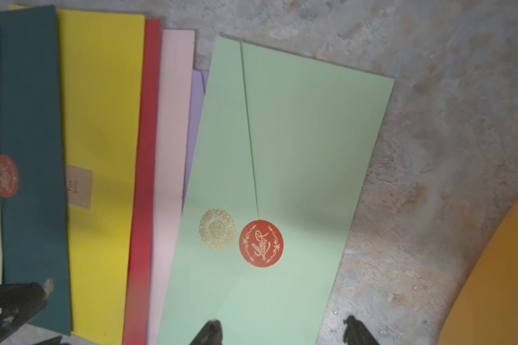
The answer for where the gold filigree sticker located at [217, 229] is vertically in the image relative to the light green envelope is down.
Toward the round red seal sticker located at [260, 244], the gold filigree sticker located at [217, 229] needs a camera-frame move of 3.1 cm right, 0.9 cm down and 0.4 cm back.
